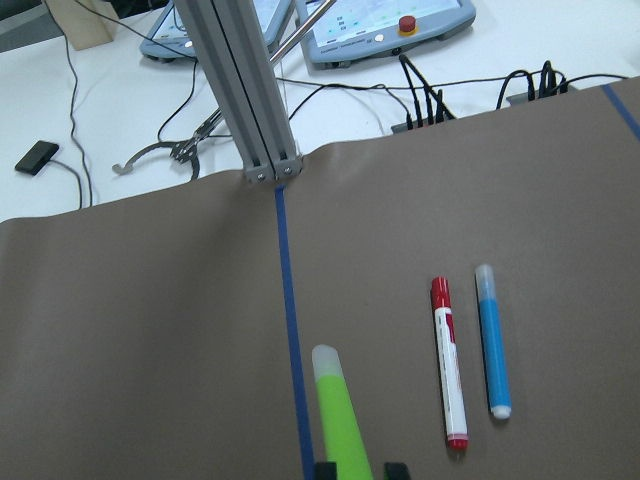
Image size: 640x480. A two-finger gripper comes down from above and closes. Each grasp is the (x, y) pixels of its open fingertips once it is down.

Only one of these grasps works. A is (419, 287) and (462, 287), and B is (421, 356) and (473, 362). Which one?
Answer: B

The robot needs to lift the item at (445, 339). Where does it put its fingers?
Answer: [[425, 357], [469, 356]]

